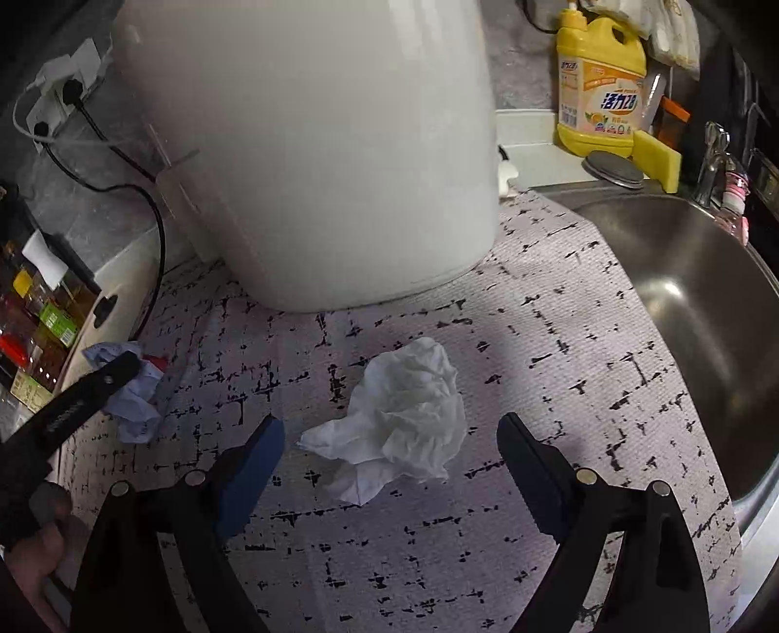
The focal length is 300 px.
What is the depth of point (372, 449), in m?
0.136
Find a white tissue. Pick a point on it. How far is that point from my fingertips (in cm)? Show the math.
Where the fingertips would meet: at (391, 416), depth ~ 12.9 cm
White tissue: at (404, 422), depth ~ 13.6 cm
Ahead = object depth - fingertip depth = 13.6 - 12.9 = 0.7 cm
Right of the fingertips ~ 0.6 cm
Down from the fingertips ~ 0.5 cm
Straight-line distance = sqrt(ahead**2 + right**2 + down**2) = sqrt(0.7**2 + 0.6**2 + 0.5**2) = 1.0 cm
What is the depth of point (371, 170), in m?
0.117
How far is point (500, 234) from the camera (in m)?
0.204
